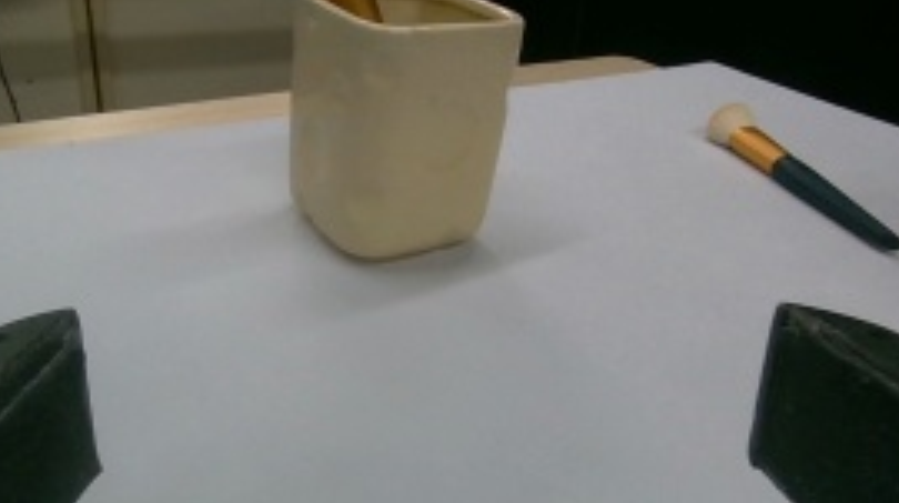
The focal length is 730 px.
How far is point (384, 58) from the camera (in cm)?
27.9
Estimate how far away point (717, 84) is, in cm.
63.2
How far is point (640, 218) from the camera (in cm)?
40.2
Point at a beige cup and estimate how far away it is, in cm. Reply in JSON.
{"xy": [401, 81], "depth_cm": 28.4}
